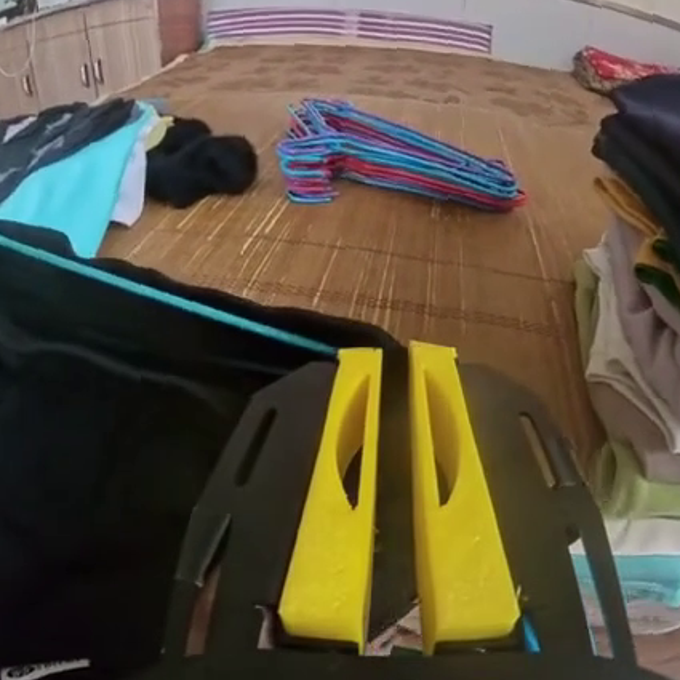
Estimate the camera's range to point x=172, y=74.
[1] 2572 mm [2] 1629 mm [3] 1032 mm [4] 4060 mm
[2]
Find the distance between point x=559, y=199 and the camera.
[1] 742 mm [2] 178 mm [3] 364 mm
[1]
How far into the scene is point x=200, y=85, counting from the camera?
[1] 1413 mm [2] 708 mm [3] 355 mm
[1]
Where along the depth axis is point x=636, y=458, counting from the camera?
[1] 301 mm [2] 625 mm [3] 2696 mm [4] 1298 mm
[1]
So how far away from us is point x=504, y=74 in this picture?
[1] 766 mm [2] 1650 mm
[2]
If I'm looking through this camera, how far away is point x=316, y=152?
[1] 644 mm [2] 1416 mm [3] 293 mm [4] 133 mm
[1]
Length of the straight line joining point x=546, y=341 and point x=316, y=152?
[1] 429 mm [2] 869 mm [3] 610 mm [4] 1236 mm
[1]
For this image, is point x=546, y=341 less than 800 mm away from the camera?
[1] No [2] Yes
[2]
